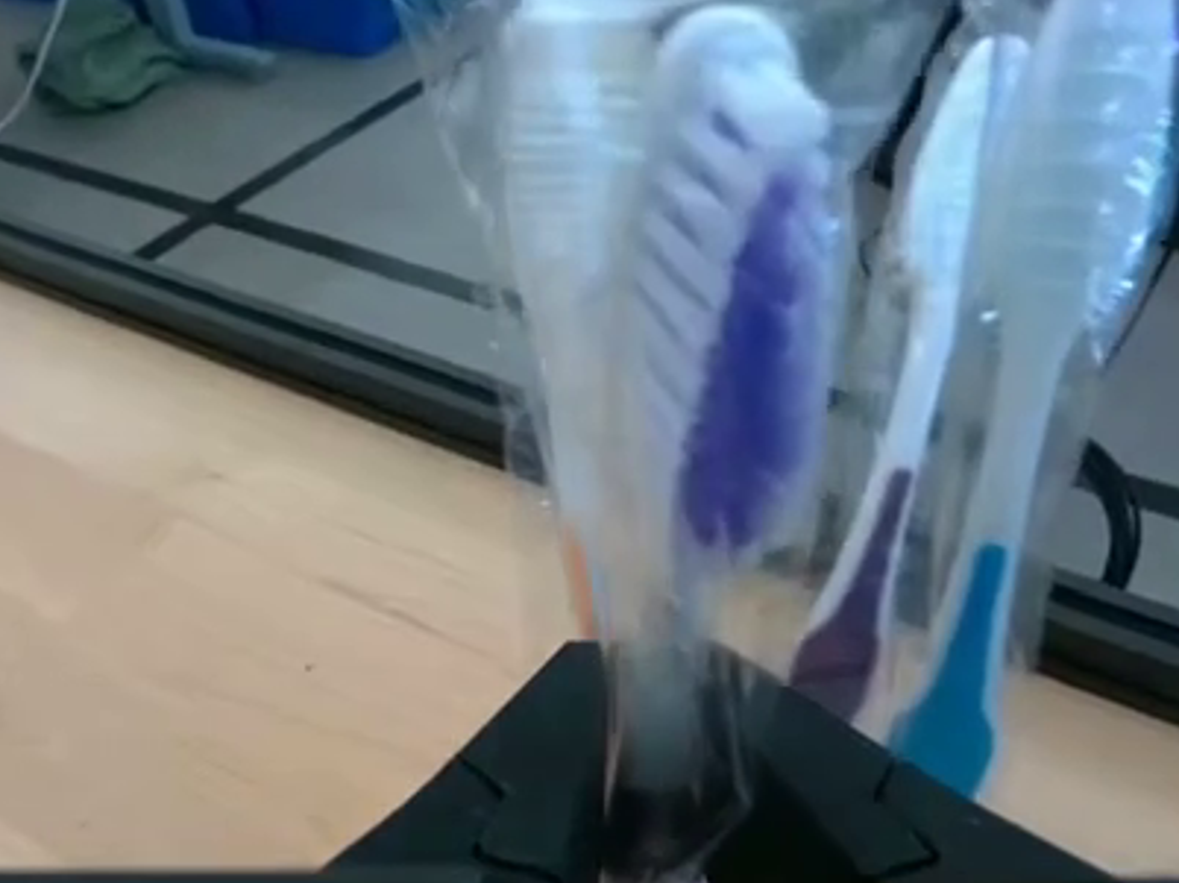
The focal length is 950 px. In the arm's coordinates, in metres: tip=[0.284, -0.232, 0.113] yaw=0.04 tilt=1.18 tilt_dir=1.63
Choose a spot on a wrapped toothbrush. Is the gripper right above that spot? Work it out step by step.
Wrapped toothbrush: pixel (708, 332)
Spot straight below the gripper: (642, 675)
Gap right in the picture ≈ 0.006 m
Gap up in the picture ≈ 0.001 m
Picture right, in the arm's axes = (cos(yaw), sin(yaw)) = (cos(0.04), sin(0.04)) = (0.999, 0.040)
Picture up, in the arm's axes = (-sin(yaw), cos(yaw)) = (-0.040, 0.999)
Move = gap right × picture right + gap up × picture up = 0.006 × (0.999, 0.040) + 0.001 × (-0.040, 0.999) = (0.006, 0.001) m
New position = tip + move = (0.284, -0.232) + (0.006, 0.001) = (0.290, -0.231) m
Length of the move = √(0.006² + 0.001²) = 0.006 m
Lined up (within 0.02 m)? 0.006 < 0.02, so yes
